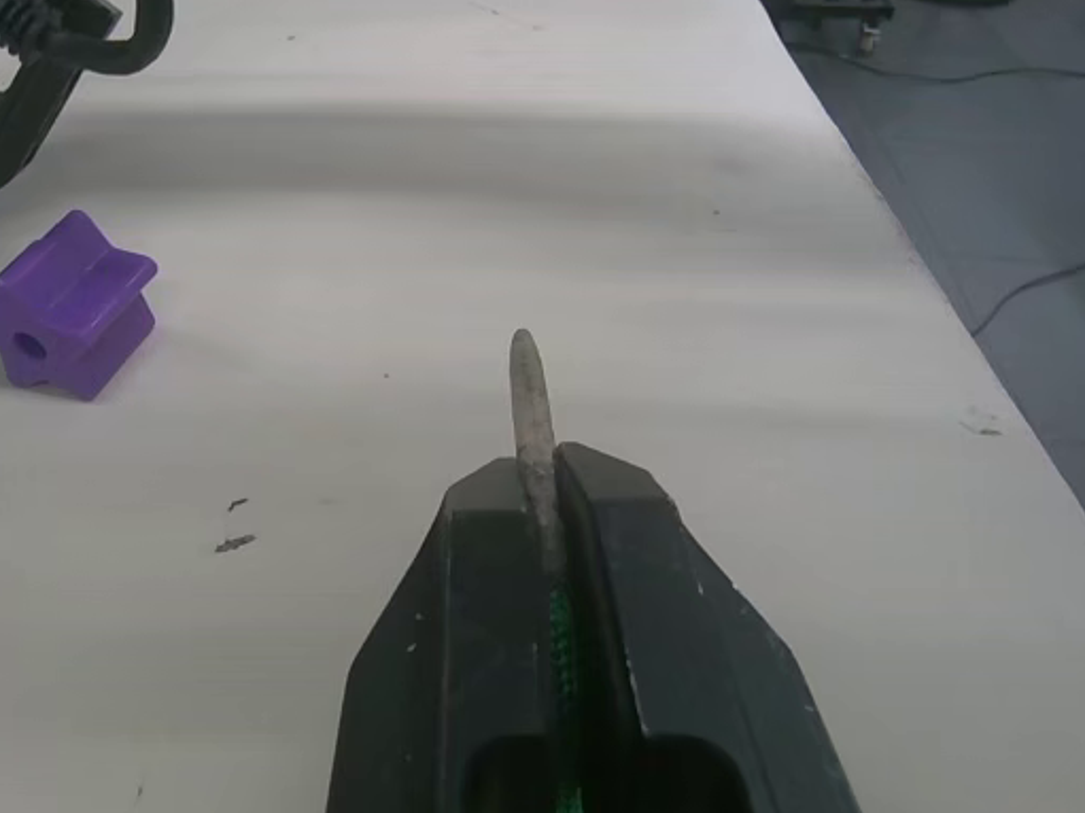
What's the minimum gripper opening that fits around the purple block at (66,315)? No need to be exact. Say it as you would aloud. four centimetres
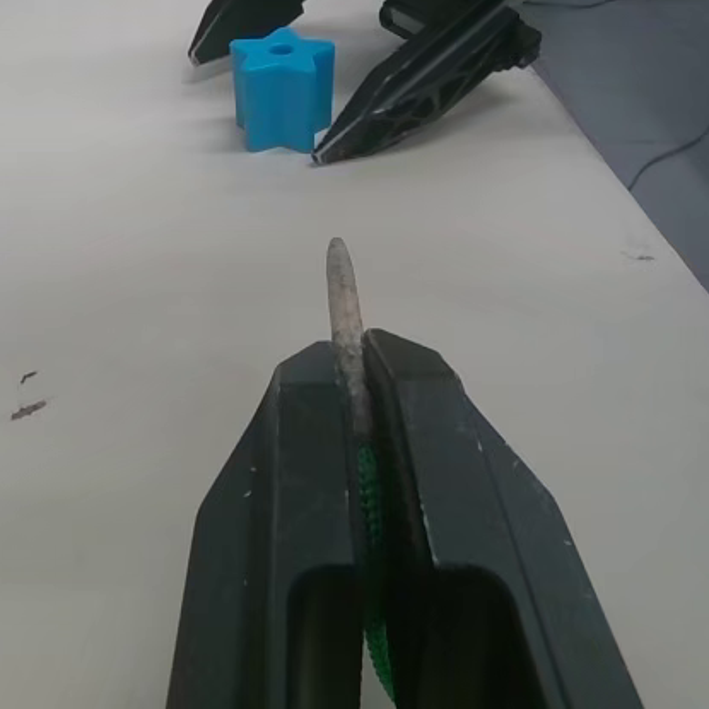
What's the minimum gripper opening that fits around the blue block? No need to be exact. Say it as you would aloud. three centimetres
